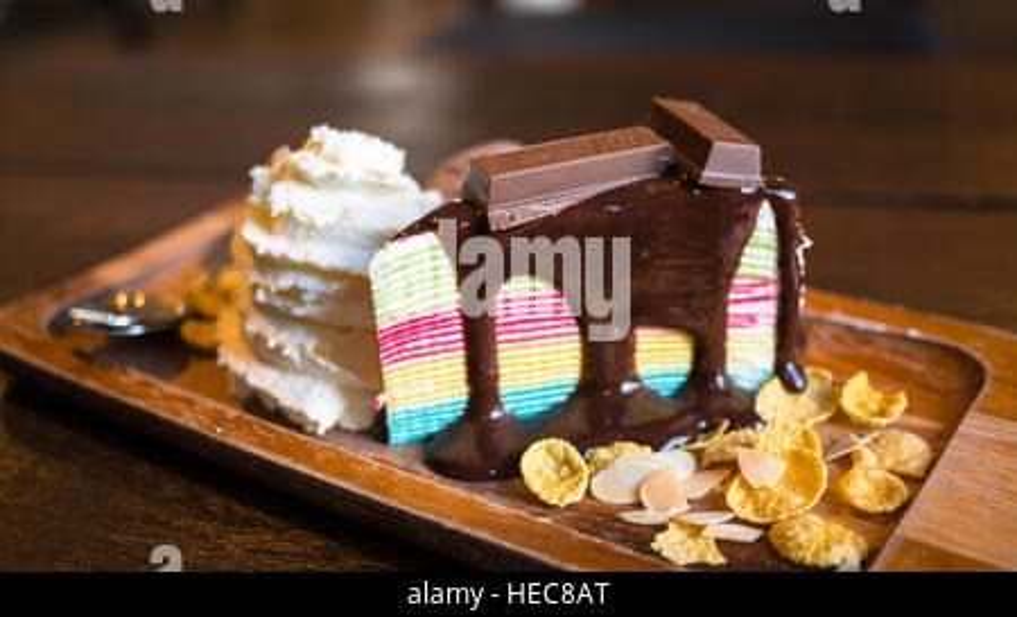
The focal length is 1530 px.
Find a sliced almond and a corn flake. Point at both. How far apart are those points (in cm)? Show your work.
Sliced almond: pixel (622, 480), depth ~ 36.5 cm
Corn flake: pixel (783, 491), depth ~ 35.6 cm
Gap in the image plane ~ 3.7 cm
Depth gap = 36.5 - 35.6 = 0.9 cm
Straight-line distance = sqrt(gap in the image plane**2 + depth gap**2) = sqrt(3.7**2 + 0.9**2) = 3.8 cm
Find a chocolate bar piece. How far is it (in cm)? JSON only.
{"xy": [561, 172], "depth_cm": 36.1}
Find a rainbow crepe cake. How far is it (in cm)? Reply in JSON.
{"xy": [572, 340], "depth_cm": 38.4}
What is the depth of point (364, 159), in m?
0.398
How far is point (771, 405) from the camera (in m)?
0.393
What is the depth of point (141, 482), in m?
0.378
